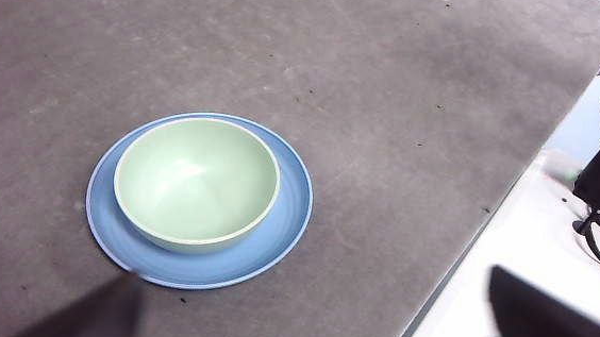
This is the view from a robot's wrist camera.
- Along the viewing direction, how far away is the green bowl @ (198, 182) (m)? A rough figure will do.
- about 0.48 metres
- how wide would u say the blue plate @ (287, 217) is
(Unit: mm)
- about 208 millimetres
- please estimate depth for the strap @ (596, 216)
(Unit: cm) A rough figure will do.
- about 52 centimetres
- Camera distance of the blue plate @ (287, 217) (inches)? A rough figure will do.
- about 18 inches
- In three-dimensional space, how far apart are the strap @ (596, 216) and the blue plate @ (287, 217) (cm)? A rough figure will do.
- about 33 centimetres
